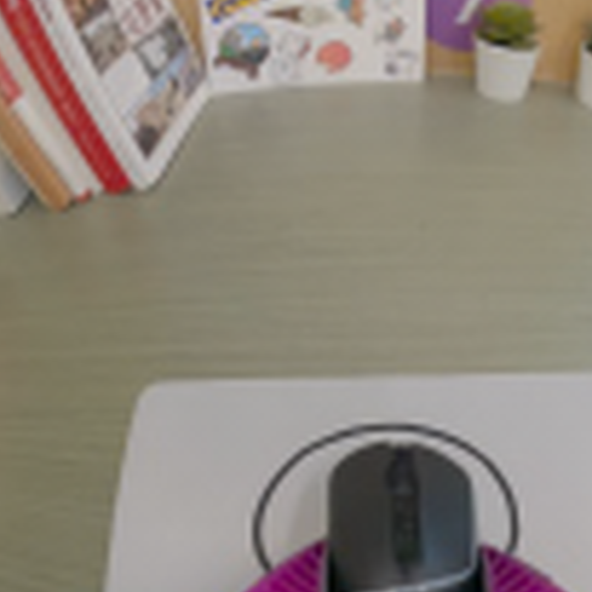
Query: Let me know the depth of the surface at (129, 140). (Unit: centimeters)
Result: 35.4 cm.
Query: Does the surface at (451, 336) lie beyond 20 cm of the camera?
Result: Yes
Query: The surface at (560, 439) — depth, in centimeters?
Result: Roughly 20.2 cm.
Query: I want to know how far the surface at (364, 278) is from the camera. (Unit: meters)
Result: Roughly 0.286 m from the viewpoint.
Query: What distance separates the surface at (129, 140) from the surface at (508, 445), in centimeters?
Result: My estimate is 32.6 cm.
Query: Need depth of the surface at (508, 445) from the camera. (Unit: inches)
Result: Around 8.1 in.
